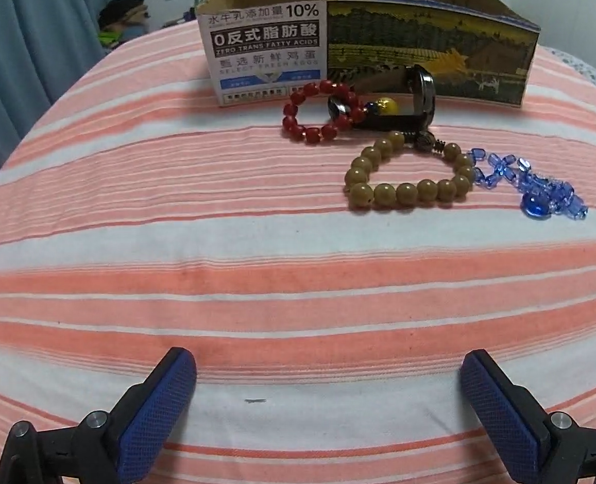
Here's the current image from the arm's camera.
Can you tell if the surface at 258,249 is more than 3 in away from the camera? Yes.
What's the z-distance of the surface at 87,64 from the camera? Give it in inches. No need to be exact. 50 in.
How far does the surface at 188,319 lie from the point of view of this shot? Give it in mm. 125 mm.
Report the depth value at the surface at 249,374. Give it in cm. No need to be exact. 11 cm.
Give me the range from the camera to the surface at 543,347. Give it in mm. 101 mm.
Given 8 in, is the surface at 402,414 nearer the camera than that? Yes.
